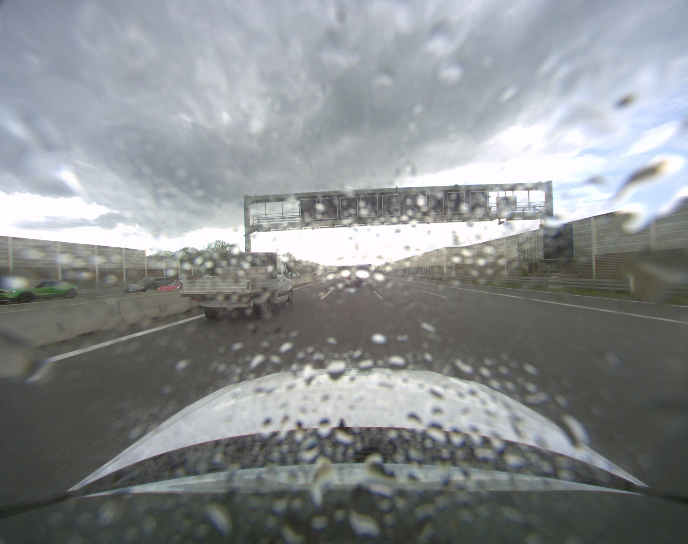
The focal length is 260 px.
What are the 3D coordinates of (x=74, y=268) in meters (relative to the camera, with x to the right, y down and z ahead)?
(-33.80, -0.19, 31.78)

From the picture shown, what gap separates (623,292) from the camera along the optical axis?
633 inches

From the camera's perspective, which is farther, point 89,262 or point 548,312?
point 89,262

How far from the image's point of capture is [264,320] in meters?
8.31

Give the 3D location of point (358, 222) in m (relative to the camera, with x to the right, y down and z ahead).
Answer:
(0.85, -4.10, 22.21)

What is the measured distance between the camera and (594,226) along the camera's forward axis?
2058cm

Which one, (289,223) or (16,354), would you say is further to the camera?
(289,223)

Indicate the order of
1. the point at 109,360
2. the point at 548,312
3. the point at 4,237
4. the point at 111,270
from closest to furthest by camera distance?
the point at 109,360 < the point at 548,312 < the point at 4,237 < the point at 111,270

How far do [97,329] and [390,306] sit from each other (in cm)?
941

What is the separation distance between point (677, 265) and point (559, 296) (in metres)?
8.16

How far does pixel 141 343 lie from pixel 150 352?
42cm

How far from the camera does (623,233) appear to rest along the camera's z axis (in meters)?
18.6

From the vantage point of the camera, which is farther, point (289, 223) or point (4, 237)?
point (4, 237)

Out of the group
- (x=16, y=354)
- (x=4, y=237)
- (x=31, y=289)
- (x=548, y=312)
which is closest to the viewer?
(x=16, y=354)

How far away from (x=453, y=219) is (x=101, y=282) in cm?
4280

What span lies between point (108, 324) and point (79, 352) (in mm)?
2248

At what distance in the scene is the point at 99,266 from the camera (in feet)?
114

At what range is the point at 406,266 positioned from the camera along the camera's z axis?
78.4 meters

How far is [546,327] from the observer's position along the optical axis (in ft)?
22.0

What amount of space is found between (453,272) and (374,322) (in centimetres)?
4082

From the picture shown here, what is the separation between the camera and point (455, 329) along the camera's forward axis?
653 centimetres

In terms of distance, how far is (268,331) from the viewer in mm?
6695

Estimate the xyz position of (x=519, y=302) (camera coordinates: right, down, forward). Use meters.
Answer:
(7.87, 1.46, 11.89)
